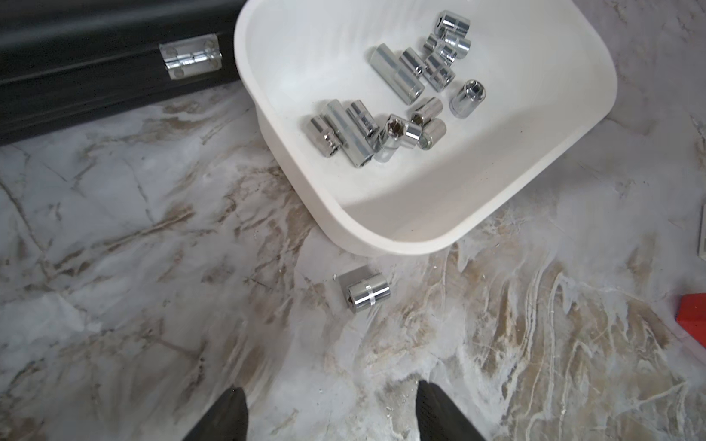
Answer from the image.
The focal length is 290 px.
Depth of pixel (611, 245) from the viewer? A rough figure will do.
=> approximately 27 cm
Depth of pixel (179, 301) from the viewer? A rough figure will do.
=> approximately 16 cm
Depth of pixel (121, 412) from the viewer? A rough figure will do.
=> approximately 14 cm
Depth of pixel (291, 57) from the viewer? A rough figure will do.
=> approximately 20 cm
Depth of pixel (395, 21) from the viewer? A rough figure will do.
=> approximately 25 cm
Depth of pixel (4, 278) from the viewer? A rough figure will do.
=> approximately 14 cm
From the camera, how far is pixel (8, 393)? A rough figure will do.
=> approximately 13 cm
